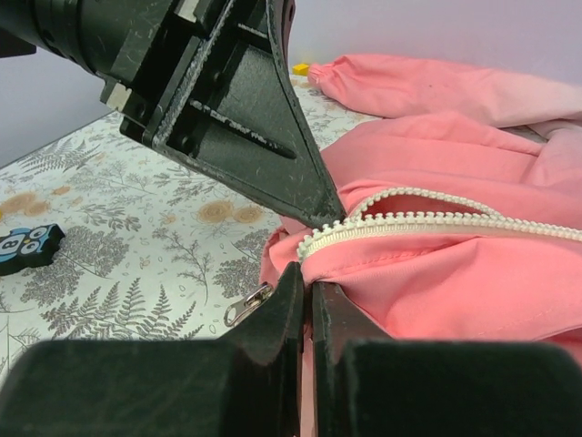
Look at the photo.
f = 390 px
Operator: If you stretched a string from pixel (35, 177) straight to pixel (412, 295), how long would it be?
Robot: 60.1 cm
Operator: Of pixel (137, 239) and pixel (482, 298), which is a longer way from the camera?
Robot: Pixel (137, 239)
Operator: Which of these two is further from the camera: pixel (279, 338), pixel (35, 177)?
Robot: Pixel (35, 177)
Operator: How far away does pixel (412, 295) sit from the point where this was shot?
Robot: 12.9 cm
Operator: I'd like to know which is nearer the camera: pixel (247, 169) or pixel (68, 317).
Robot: Pixel (247, 169)
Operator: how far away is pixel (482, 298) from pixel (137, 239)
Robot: 37.7 cm
